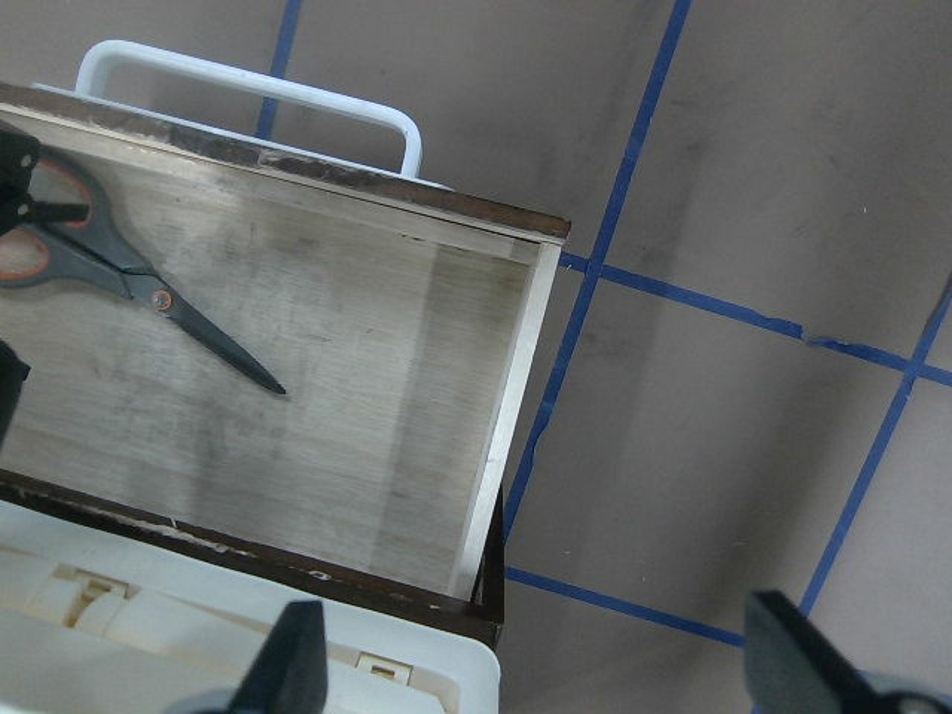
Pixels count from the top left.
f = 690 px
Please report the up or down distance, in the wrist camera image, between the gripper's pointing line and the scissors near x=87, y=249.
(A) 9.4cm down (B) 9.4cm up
B
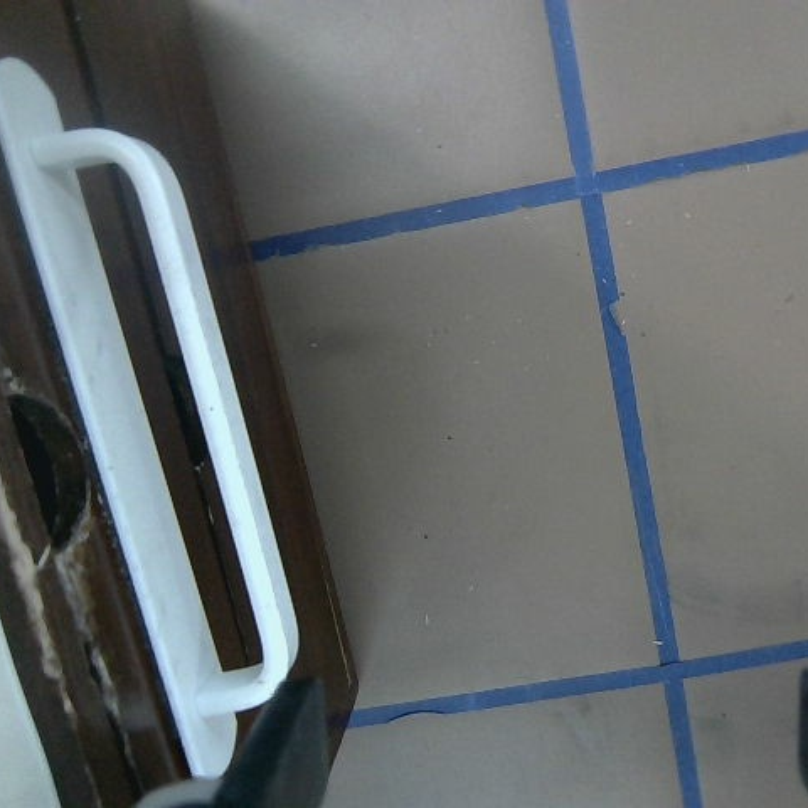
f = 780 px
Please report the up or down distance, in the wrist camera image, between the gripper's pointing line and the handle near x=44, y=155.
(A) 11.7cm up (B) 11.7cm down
A
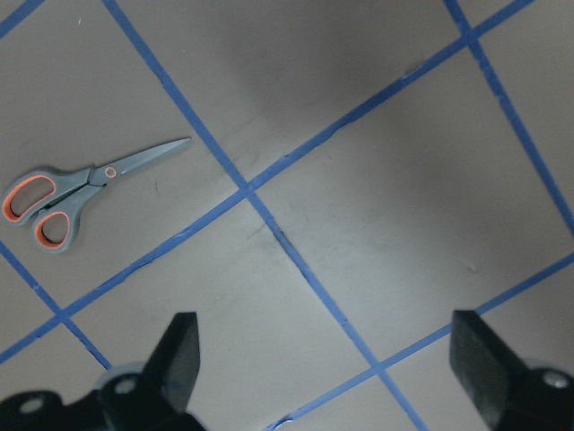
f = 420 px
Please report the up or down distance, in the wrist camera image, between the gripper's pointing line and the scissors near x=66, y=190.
1.0cm up
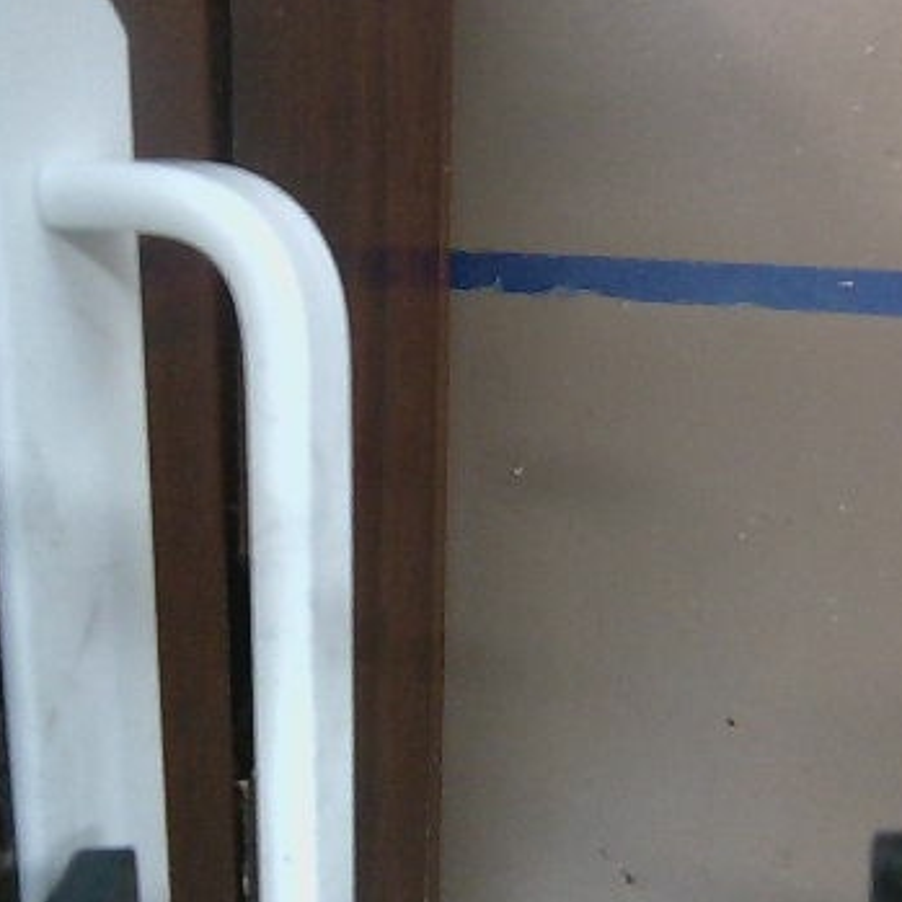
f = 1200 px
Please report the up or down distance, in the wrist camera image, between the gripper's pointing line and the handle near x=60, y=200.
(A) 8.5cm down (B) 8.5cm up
B
